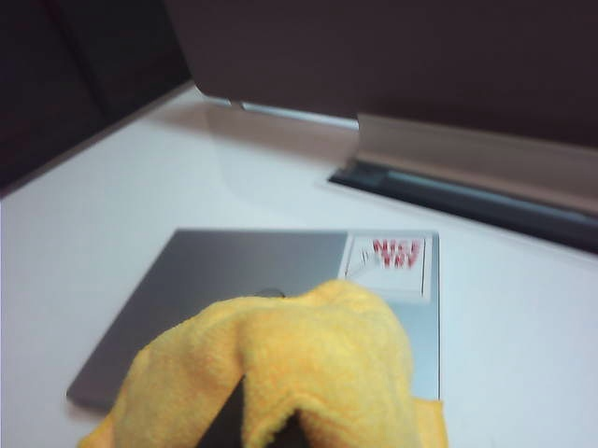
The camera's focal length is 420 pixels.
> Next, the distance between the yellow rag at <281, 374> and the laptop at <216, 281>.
Approx. 39.4 cm.
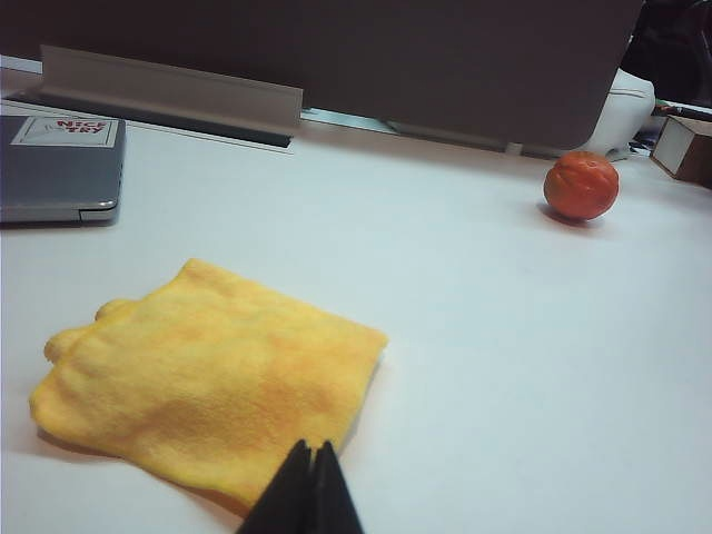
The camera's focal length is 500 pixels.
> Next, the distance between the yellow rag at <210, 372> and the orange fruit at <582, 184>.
Approx. 44.1 cm.
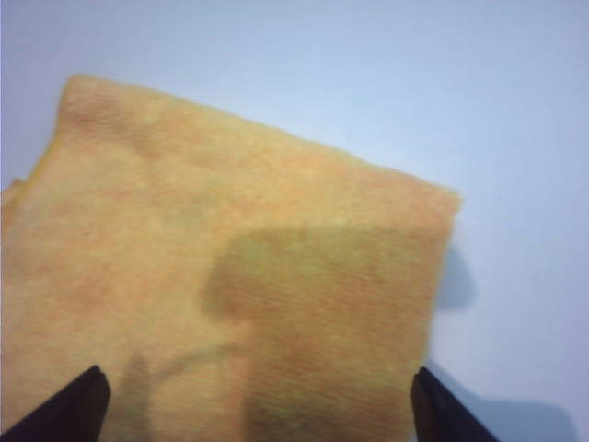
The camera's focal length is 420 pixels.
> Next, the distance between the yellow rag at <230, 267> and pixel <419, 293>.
Approx. 5.7 cm.
